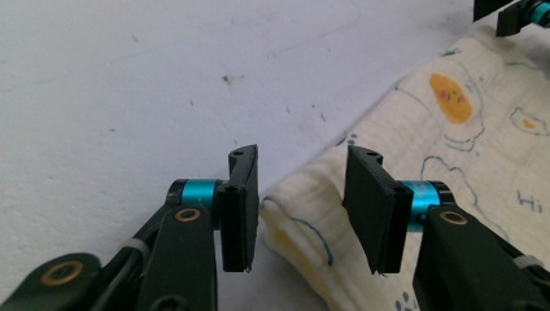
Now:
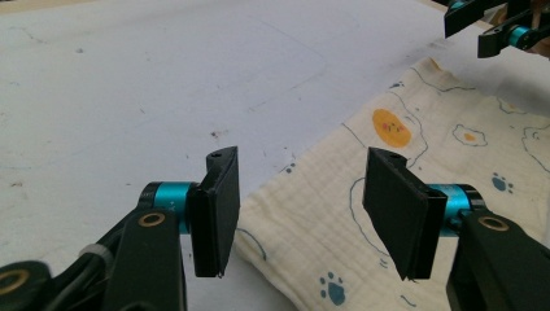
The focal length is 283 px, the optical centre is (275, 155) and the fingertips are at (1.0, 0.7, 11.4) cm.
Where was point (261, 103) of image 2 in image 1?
[285, 48]
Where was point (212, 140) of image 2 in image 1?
[223, 86]
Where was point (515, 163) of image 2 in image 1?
out of view
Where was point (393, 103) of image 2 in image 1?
[452, 67]
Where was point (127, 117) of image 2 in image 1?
[115, 44]
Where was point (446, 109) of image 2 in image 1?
[509, 86]
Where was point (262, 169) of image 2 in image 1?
[285, 128]
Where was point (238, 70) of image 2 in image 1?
[256, 6]
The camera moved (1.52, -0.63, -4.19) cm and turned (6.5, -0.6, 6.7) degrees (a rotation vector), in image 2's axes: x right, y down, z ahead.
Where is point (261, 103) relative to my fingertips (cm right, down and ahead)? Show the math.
Match in image 1: (285, 48)
Lens distortion: small
With the camera's turn undone = (285, 48) rotated by (-6.5, 0.6, -6.7) degrees = (277, 83)
Shift in y = 83 - 103 = -20 px
Pixels from centre = 83 - 155 = -72 px
Depth = (focal length * move down - pixels from centre * move ahead) / shift = (283 * (-0.63) - (-72) * (-4.19)) / (-20) = (-178.29 - 301.68) / (-20) = -479.97 / (-20) = 24.0 cm
Right of the camera = (x - centre x) * depth / focal length = (261 - 275) * 24.0 / 283 = -1.2 cm
Down from the camera = (y - centre y) * depth / focal length = (103 - 155) * 24.0 / 283 = -4.4 cm
Offset = (right, down, depth) - fingertips = (-1.2, -4.4, 24.0) - (1.0, 0.7, 11.4) = (-2.2, -5.1, 12.6) cm
Between the fingers? no
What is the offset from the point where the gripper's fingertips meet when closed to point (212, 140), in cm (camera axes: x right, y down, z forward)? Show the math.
Match in image 1: (223, 86)
Lens distortion: small
With the camera's turn undone = (223, 86) rotated by (-6.5, 0.6, -6.7) degrees = (221, 125)
Shift in y = 125 - 140 = -15 px
Pixels from centre = 125 - 155 = -30 px
Depth = (focal length * move down - pixels from centre * move ahead) / shift = (283 * (-0.63) - (-30) * (-4.19)) / (-15) = (-178.29 - 125.7) / (-15) = -303.99 / (-15) = 20.3 cm
Right of the camera = (x - centre x) * depth / focal length = (212 - 275) * 20.3 / 283 = -4.5 cm
Down from the camera = (y - centre y) * depth / focal length = (140 - 155) * 20.3 / 283 = -1.1 cm
Offset = (right, down, depth) - fingertips = (-4.5, -1.1, 20.3) - (1.0, 0.7, 11.4) = (-5.5, -1.8, 8.9) cm
Between the fingers? no
